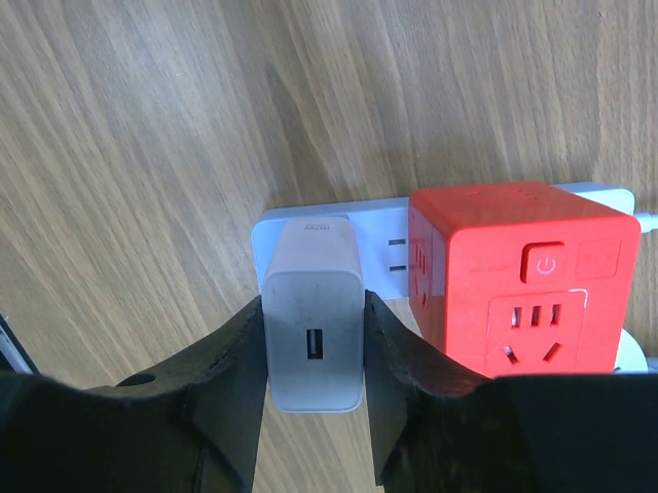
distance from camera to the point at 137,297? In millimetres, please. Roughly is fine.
Around 217 millimeters.
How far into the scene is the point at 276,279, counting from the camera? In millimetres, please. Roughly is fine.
Around 121 millimeters.
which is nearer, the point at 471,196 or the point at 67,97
The point at 471,196.
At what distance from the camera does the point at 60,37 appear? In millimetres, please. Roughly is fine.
Around 174 millimeters.
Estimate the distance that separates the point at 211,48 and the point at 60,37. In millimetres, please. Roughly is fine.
Around 64 millimeters.
